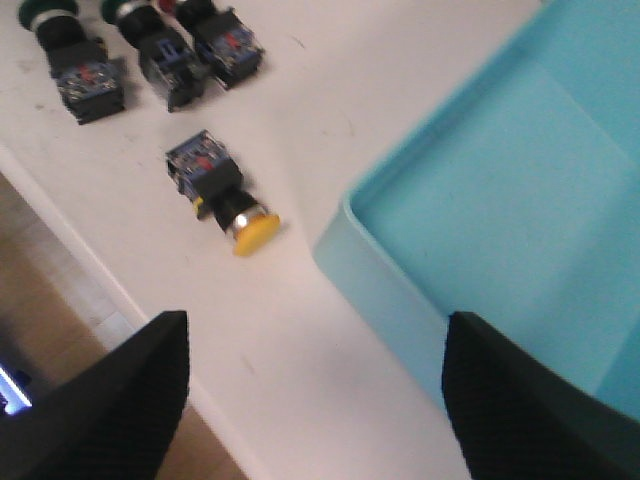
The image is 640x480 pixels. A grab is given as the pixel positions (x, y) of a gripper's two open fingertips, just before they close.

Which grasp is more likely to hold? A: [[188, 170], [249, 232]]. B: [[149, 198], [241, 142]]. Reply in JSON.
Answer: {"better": "B", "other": "too_narrow"}

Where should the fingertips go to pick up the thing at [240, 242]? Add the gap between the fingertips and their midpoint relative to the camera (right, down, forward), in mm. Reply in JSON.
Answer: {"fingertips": [[181, 225], [253, 178]], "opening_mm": 59, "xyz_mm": [-67, -18, 334]}

